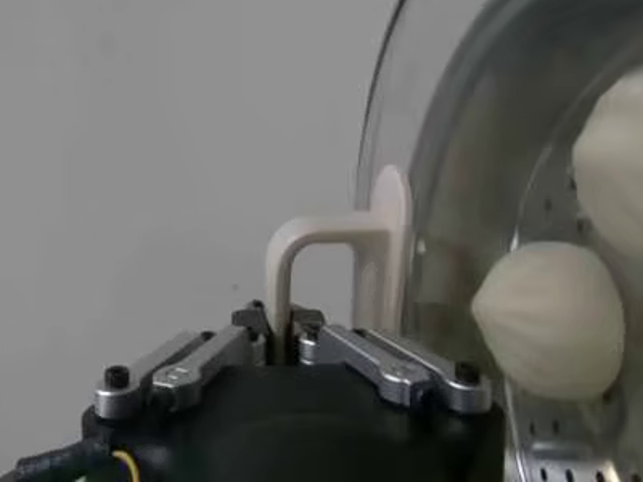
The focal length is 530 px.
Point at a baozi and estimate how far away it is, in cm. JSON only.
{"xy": [548, 314], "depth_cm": 23.7}
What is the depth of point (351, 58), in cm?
49.1
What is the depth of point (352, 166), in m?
0.506
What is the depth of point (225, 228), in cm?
51.8
